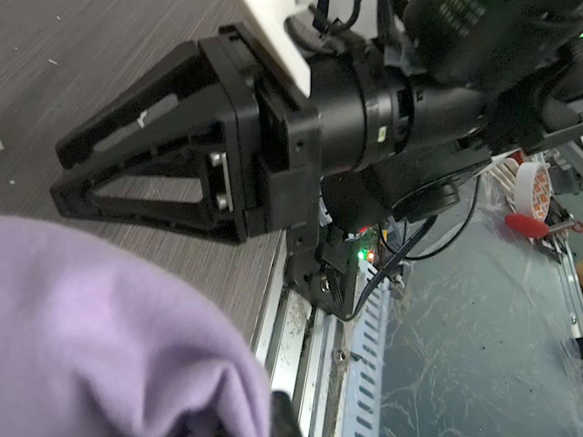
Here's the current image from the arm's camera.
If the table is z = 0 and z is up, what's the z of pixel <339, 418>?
0.0 in
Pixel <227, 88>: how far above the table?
6.4 in
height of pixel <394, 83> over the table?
7.3 in
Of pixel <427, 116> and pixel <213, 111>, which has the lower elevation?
Pixel <213, 111>
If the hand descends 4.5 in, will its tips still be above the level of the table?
Yes
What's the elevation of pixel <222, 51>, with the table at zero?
6.2 in
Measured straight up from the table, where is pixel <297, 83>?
7.0 in
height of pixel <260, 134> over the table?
6.3 in
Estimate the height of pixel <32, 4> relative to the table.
0.0 in
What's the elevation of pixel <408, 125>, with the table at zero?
6.9 in
